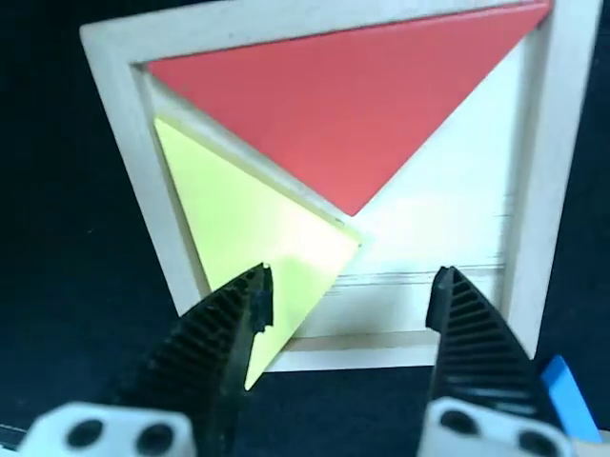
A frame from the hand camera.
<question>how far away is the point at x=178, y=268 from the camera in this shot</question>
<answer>147 millimetres</answer>
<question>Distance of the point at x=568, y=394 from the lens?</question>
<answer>164 millimetres</answer>
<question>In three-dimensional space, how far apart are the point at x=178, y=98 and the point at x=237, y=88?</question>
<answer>18 millimetres</answer>
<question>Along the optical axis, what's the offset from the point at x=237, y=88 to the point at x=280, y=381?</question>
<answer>56 millimetres</answer>
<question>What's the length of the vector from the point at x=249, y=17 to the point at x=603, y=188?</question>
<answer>116 millimetres</answer>
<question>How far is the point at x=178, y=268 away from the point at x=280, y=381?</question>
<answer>66 millimetres</answer>
